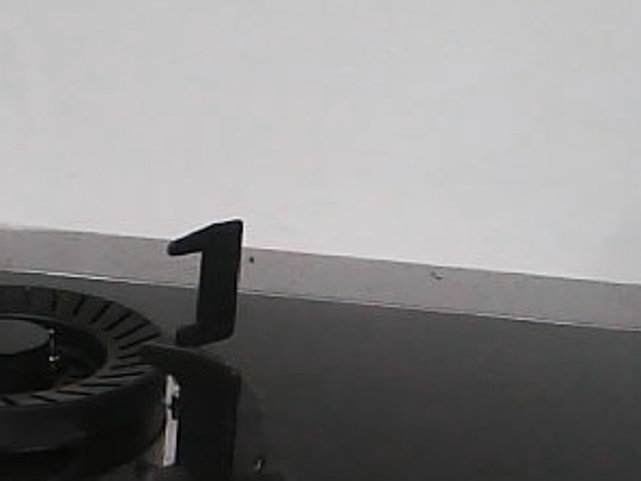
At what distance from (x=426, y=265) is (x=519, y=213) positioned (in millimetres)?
59

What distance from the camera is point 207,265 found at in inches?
15.71

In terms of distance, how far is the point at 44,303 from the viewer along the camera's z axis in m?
0.375

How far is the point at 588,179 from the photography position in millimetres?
609

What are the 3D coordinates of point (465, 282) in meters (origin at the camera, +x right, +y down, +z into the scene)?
(0.079, 0.023, 0.588)

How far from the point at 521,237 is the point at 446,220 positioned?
4.4 cm

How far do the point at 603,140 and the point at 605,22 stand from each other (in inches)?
2.52

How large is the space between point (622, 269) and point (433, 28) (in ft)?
0.580

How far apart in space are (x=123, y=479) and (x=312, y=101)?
0.320 meters

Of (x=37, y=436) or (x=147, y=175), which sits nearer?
(x=37, y=436)

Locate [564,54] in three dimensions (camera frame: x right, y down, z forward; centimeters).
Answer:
(13.0, -10.0, 58.8)

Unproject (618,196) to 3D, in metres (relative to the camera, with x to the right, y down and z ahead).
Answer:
(0.165, -0.025, 0.612)

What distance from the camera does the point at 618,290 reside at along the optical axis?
1.986 feet

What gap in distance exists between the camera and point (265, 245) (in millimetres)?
610

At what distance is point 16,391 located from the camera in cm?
32.1

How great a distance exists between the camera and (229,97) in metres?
0.585

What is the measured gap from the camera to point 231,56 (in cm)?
57.8

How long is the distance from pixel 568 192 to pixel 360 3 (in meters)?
0.158

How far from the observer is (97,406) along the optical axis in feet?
0.997
